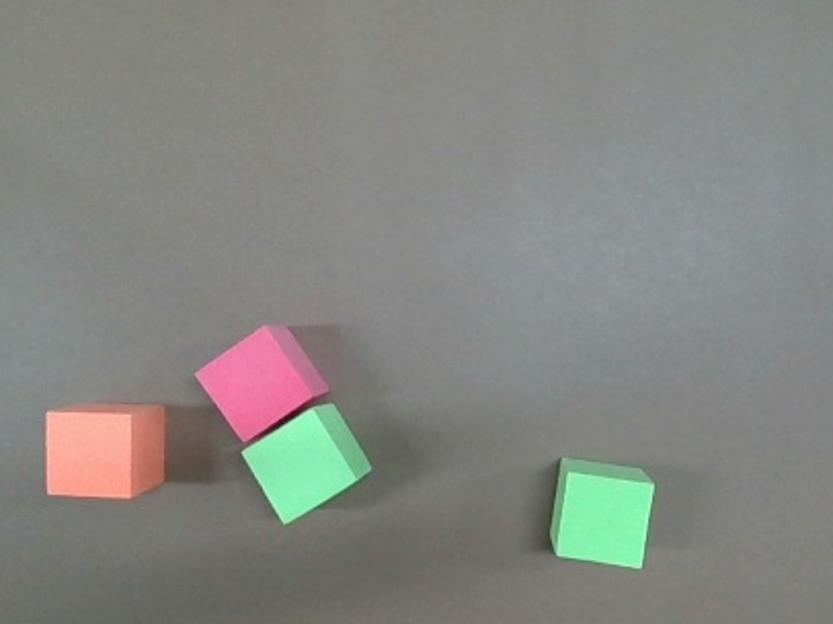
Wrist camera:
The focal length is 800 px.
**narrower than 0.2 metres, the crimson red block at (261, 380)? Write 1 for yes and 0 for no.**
1

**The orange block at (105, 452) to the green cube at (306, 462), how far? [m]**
About 0.140 metres, straight-line.

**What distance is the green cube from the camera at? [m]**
0.538 metres, roughly.

